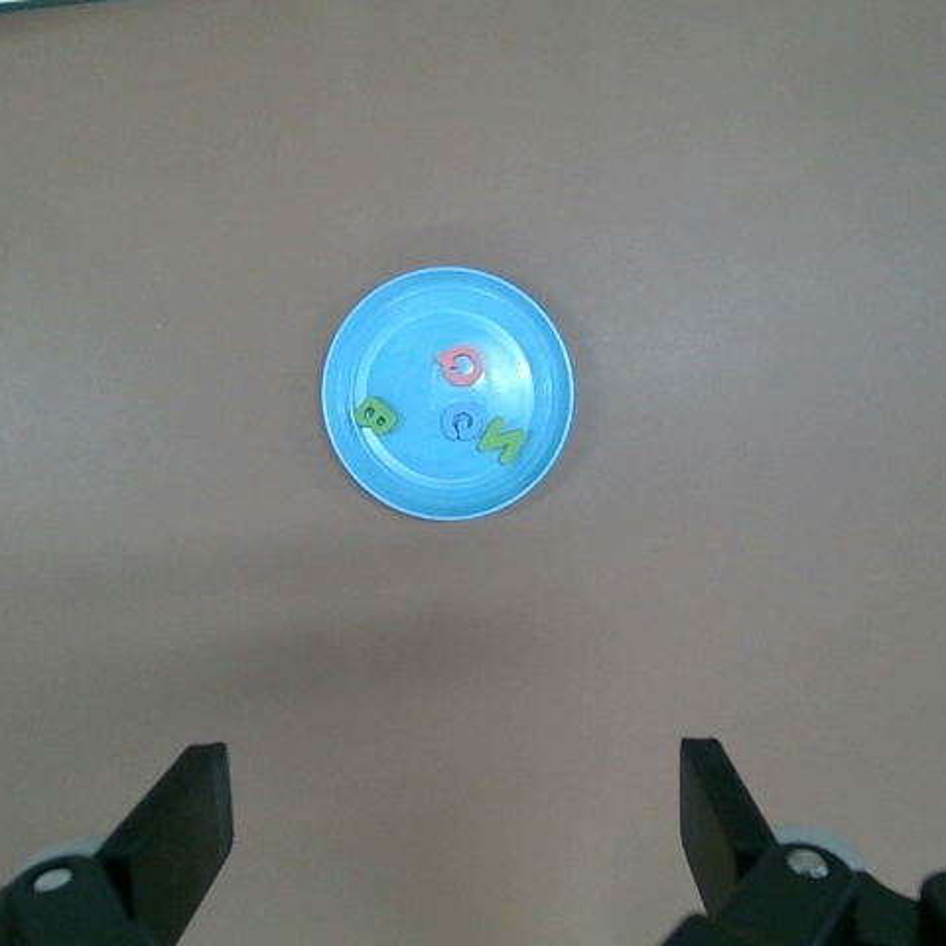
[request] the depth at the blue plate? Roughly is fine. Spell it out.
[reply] sixty-two centimetres
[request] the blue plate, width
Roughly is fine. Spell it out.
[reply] twenty centimetres
